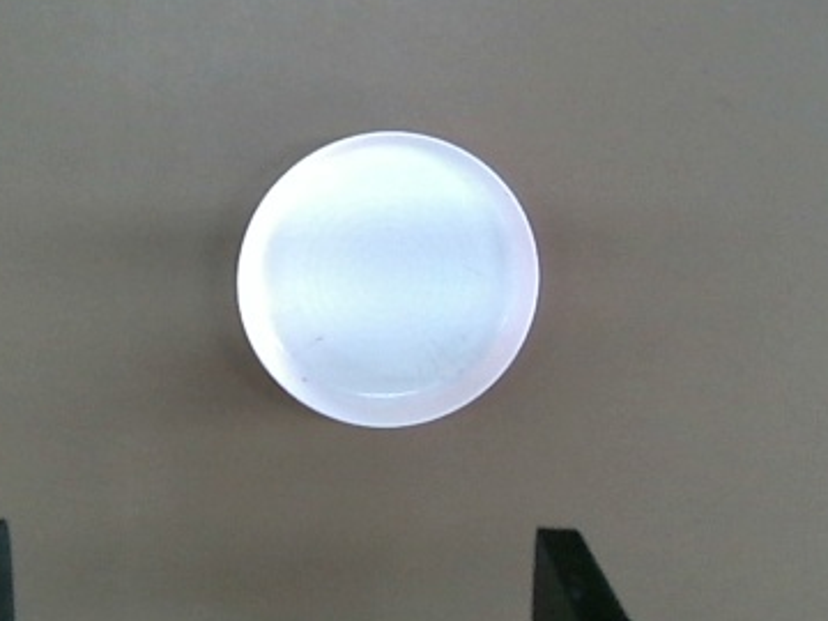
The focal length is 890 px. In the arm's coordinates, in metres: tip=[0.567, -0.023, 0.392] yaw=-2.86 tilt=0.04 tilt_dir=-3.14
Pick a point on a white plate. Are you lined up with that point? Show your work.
White plate: pixel (387, 279)
Going straight down, the gripper lands at: (289, 240)
Offset right in the image ≈ 0.061 m
Offset up in the image ≈ -0.026 m
Image right, in the arm's axes = (cos(yaw), sin(yaw)) = (cos(-2.86), sin(-2.86)) = (-0.961, -0.278)
Image up, in the arm's axes = (-sin(yaw), cos(yaw)) = (0.278, -0.961)
Move = offset right × image right + offset up × image up = 0.061 × (-0.961, -0.278) + (-0.026) × (0.278, -0.961) = (-0.066, 0.008) m
Goal = tip + move = (0.567, -0.023) + (-0.066, 0.008) = (0.501, -0.015) m
Length of the move = √((-0.066)² + 0.008²) = 0.066 m
Lined up (within 0.02 m)? 0.066 ≥ 0.02, so no
